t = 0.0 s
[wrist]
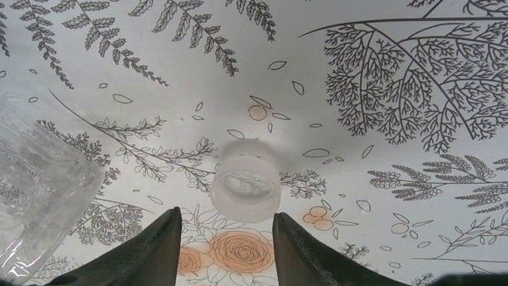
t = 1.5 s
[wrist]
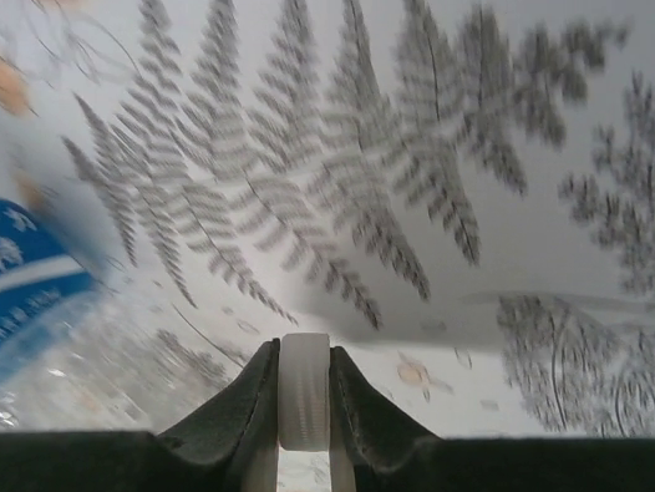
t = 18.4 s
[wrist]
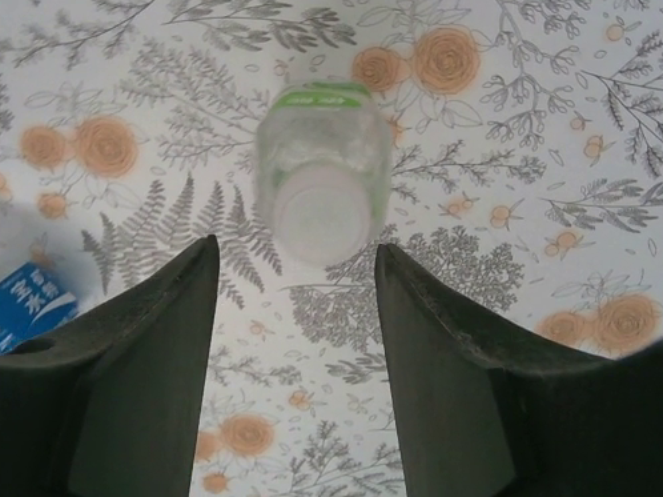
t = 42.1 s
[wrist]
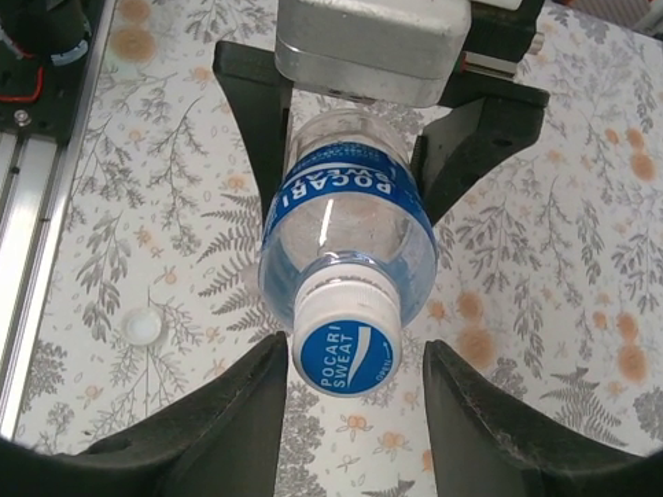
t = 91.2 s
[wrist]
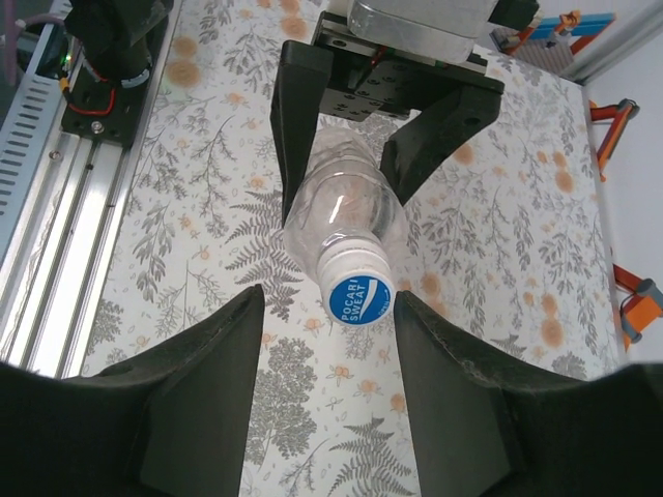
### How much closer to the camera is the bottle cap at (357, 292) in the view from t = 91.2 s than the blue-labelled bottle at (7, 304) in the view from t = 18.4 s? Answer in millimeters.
148

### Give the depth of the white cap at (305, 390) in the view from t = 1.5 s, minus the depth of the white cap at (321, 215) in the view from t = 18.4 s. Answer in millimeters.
-37

